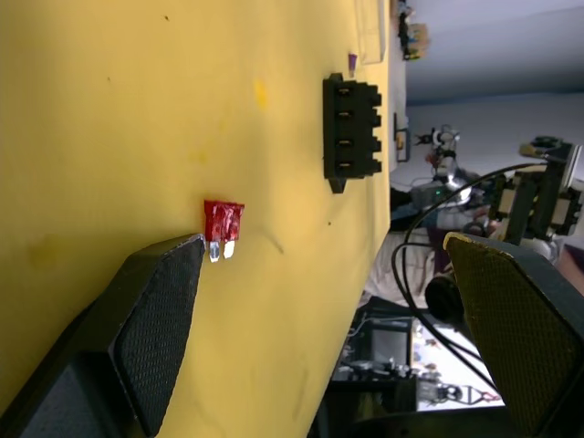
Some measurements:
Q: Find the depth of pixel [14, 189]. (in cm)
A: 6.0 cm
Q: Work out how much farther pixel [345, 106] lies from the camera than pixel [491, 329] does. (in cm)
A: 15.2 cm
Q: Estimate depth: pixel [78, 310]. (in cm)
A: 7.0 cm
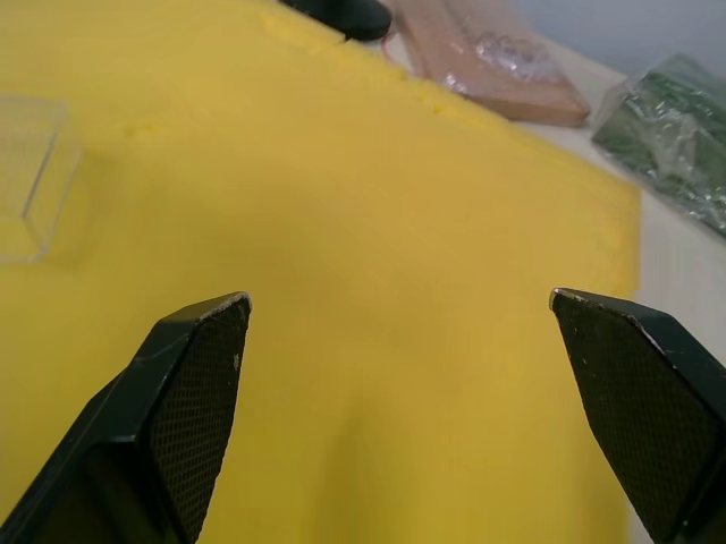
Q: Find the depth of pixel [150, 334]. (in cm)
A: 7.2 cm
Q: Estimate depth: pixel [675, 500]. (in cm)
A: 6.3 cm
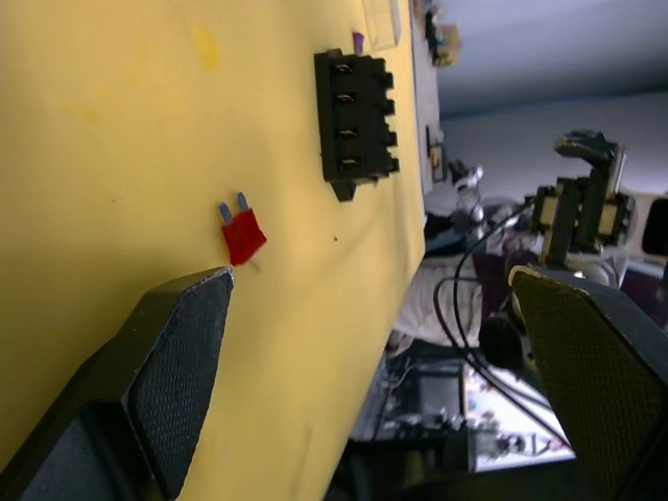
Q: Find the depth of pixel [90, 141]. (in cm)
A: 8.1 cm
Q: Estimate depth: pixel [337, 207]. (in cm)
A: 23.1 cm
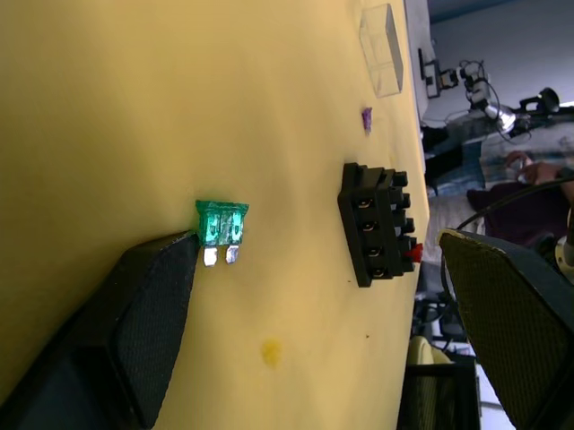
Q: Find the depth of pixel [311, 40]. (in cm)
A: 18.9 cm
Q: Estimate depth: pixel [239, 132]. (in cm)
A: 12.1 cm
